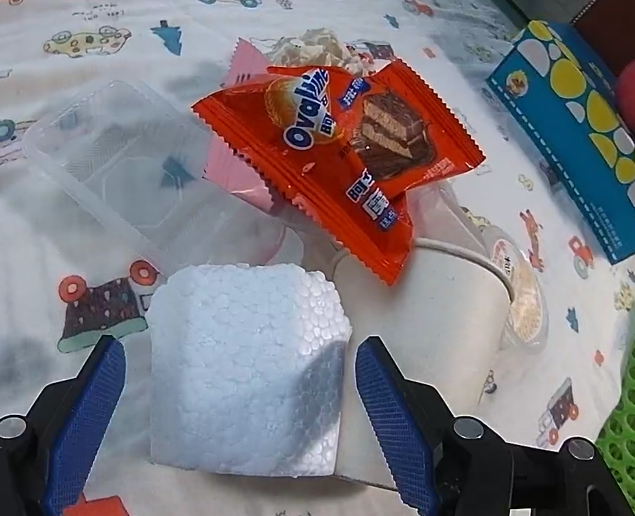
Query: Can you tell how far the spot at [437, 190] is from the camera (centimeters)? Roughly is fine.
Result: 16 cm.
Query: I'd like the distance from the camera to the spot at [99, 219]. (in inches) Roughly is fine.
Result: 6 in.
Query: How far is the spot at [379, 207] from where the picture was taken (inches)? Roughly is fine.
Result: 5 in.
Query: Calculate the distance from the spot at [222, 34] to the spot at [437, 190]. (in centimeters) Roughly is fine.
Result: 17 cm.
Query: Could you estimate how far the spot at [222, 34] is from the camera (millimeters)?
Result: 231 mm.
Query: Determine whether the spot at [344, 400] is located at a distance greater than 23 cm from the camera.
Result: No.
